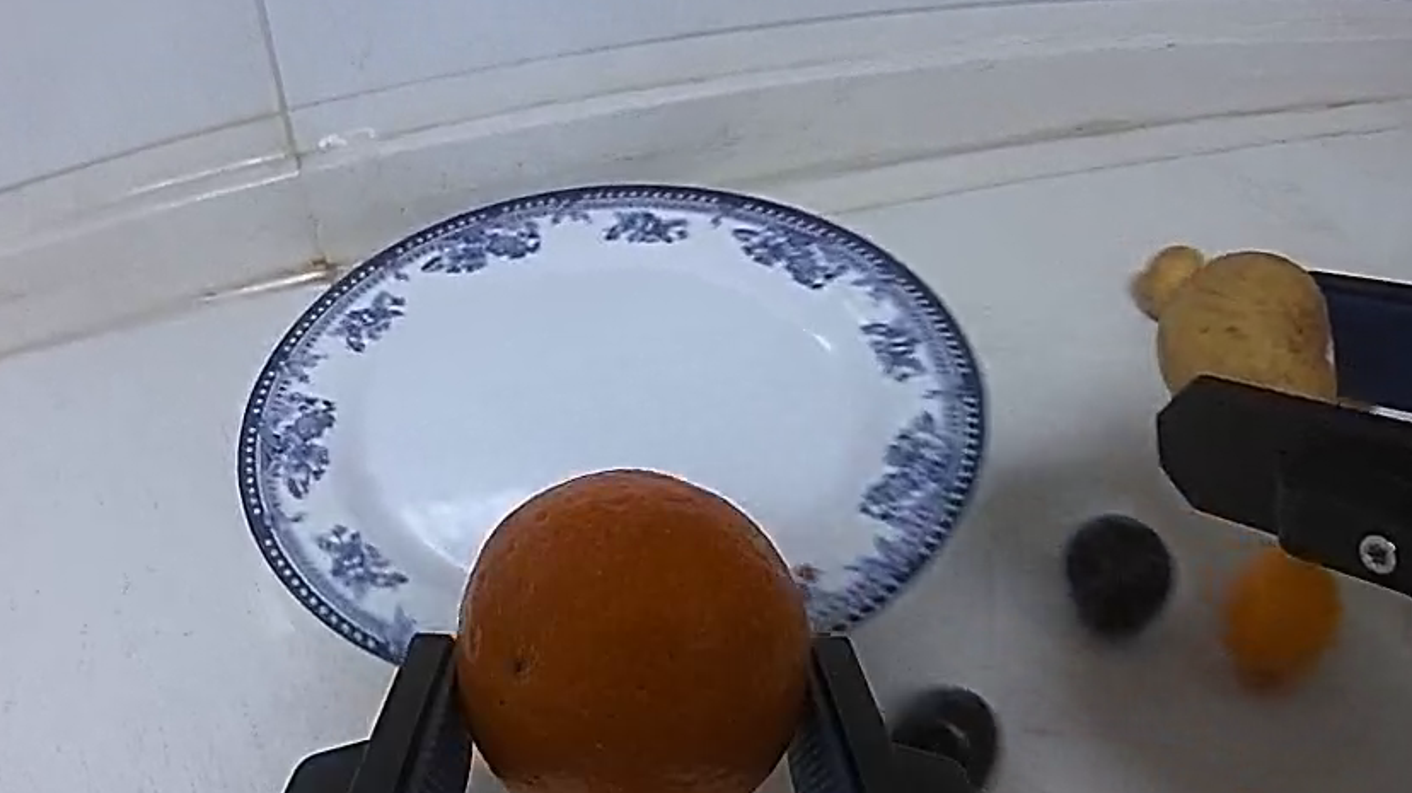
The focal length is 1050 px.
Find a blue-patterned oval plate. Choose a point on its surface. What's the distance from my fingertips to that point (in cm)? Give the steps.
Where the fingertips would meet: at (624, 667), depth ≈ 13.1 cm
Blue-patterned oval plate: at (739, 343), depth ≈ 32.8 cm
Forward = object depth - fingertip depth = 32.8 - 13.1 = 19.7 cm
Right of the fingertips ≈ 3.6 cm
Down from the fingertips ≈ -5.1 cm
Straight-line distance = √(forward² + right² + down²) = √(19.7² + 3.6² + (-5.1)²) = 20.7 cm
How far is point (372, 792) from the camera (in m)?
0.09
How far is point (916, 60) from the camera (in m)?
0.40
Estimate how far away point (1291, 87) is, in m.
0.45
